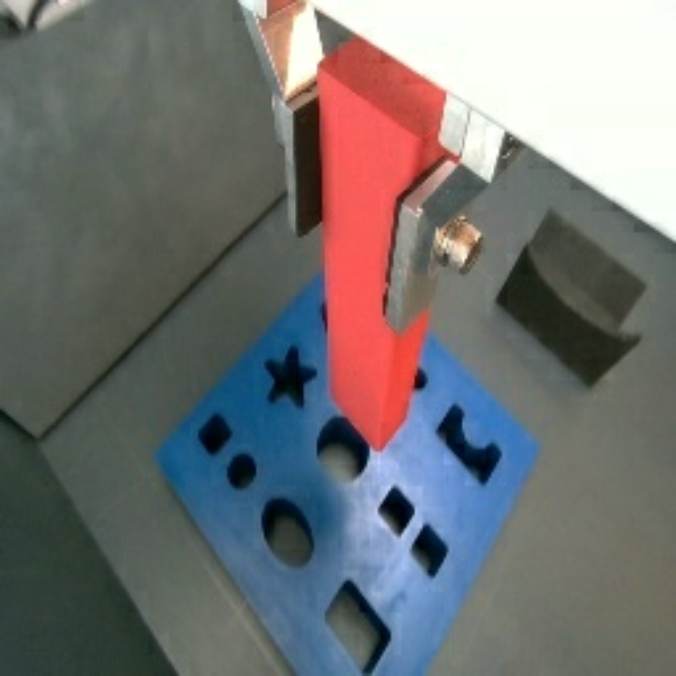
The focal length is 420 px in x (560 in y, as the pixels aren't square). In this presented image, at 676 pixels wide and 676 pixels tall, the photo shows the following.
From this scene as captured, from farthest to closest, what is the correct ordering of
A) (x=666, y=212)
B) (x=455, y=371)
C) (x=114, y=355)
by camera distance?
1. (x=114, y=355)
2. (x=455, y=371)
3. (x=666, y=212)

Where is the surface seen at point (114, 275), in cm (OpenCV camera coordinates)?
(-20.7, -4.7, 39.6)

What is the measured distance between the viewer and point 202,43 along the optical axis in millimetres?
421

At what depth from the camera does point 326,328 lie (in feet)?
1.316

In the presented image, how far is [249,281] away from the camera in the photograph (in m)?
0.457

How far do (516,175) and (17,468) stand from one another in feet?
1.958

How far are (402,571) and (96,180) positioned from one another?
368 millimetres

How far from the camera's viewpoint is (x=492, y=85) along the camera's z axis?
73 millimetres

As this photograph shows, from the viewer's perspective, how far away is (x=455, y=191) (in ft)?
0.367

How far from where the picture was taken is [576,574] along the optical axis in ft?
1.189

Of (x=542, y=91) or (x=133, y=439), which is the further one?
(x=133, y=439)

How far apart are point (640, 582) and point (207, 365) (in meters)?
0.426

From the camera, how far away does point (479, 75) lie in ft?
0.242

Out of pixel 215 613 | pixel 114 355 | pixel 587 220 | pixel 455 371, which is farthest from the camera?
pixel 587 220

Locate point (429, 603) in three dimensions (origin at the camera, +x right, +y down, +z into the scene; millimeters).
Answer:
(72, 144, 300)

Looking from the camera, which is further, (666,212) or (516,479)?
(516,479)

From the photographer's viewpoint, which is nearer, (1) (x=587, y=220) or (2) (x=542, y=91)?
(2) (x=542, y=91)

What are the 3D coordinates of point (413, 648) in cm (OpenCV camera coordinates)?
(5.9, 16.2, 28.9)

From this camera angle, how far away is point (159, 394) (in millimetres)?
400

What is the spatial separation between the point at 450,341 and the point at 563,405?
4.90 inches

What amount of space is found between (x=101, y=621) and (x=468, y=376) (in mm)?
325

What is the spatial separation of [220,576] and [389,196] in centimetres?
30.2

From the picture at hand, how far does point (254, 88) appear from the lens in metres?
0.461
